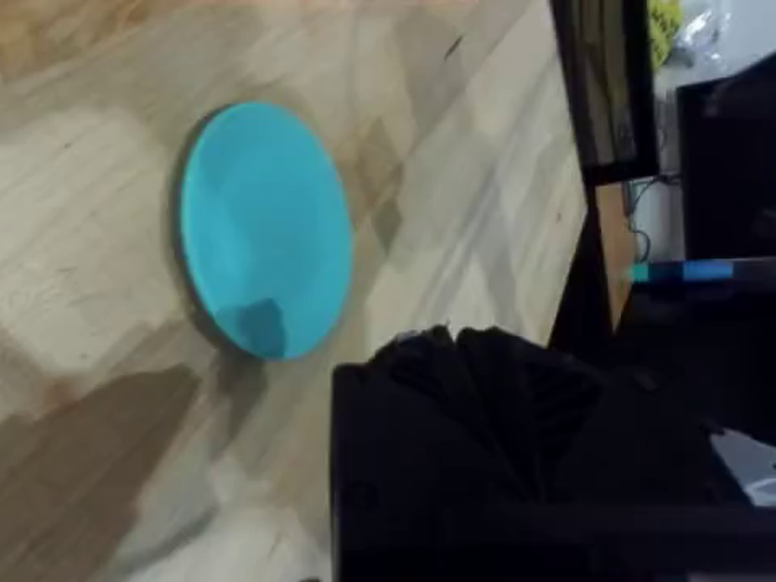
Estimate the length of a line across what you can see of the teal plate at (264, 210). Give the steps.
Real span ≈ 11.2 cm
Edge pixels: (265, 104), (265, 358)
Apparent span = 358 - 104 = 254 px
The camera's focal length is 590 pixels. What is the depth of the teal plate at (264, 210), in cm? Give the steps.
Depth = focal length * real span / apparent span = 590 * 11.2 / 254 = 26.0 cm
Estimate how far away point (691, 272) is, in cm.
209.4
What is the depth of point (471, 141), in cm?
48.3
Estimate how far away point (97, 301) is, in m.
0.20
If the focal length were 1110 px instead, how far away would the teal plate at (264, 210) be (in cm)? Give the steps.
Depth = focal length * real span / apparent span = 1110 * 11.2 / 254 = 48.9 cm
